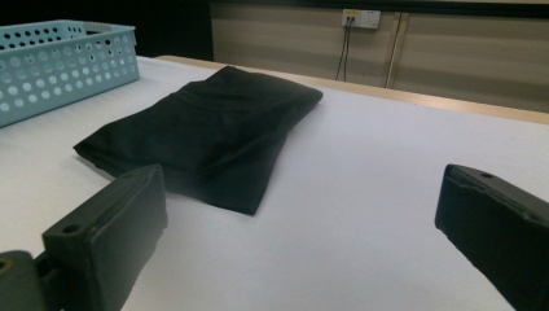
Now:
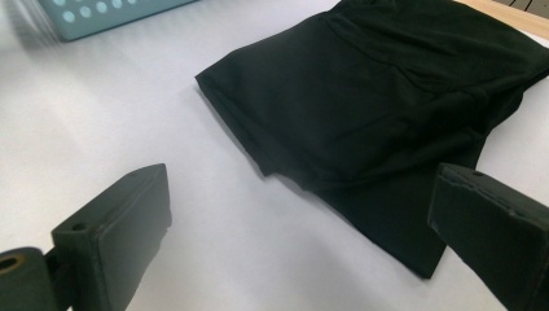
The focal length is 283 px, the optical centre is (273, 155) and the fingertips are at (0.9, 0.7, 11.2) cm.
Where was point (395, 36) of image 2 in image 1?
[222, 96]
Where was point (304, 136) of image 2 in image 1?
[160, 158]
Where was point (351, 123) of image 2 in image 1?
[193, 144]
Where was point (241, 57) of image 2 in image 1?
[111, 127]
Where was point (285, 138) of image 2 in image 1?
[148, 163]
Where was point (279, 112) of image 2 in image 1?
[142, 150]
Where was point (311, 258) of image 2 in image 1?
[176, 227]
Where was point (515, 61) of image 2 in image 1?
[288, 94]
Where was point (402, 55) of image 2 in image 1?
[227, 104]
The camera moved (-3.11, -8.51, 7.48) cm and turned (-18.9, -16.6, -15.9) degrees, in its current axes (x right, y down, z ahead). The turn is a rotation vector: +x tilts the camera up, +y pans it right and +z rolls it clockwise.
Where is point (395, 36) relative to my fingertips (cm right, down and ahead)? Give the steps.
Same point in image 1: (222, 96)
Lens distortion: small
Without the rotation = (222, 96) rotated by (18.9, 16.6, 15.9) degrees = (338, -14)
Shift in x = 338 - 395 = -57 px
Pixels from centre = 338 - 273 = 65 px
Depth = (focal length · move right - pixels from centre · move ahead) / shift = (283 · (-3.11) - 65 · 7.48) / (-57) = (-880.13 - 486.2) / (-57) = -1366.33 / (-57) = 24.0 cm
Right of the camera = (x - centre x) · depth / focal length = (395 - 273) · 24.0 / 283 = 10.3 cm
Down from the camera = (y - centre y) · depth / focal length = (36 - 155) · 24.0 / 283 = -10.1 cm
Offset = (right, down, depth) - fingertips = (10.3, -10.1, 24.0) - (0.9, 0.7, 11.2) = (9.4, -10.8, 12.8) cm
Between the fingers? no
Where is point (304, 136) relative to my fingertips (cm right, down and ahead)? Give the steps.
Same point in image 1: (160, 158)
Lens distortion: small
Without the rotation = (160, 158) rotated by (18.9, 16.6, 15.9) degrees = (259, 45)
Shift in y = 45 - 136 = -91 px
Pixels from centre = 45 - 155 = -110 px
Depth = (focal length · move down - pixels from centre · move ahead) / shift = (283 · (-8.51) - (-110) · 7.48) / (-91) = (-2408.33 - (-822.8)) / (-91) = -1585.53 / (-91) = 17.4 cm
Right of the camera = (x - centre x) · depth / focal length = (304 - 273) · 17.4 / 283 = 1.9 cm
Down from the camera = (y - centre y) · depth / focal length = (136 - 155) · 17.4 / 283 = -1.2 cm
Offset = (right, down, depth) - fingertips = (1.9, -1.2, 17.4) - (0.9, 0.7, 11.2) = (1.0, -1.9, 6.2) cm
Between the fingers? no
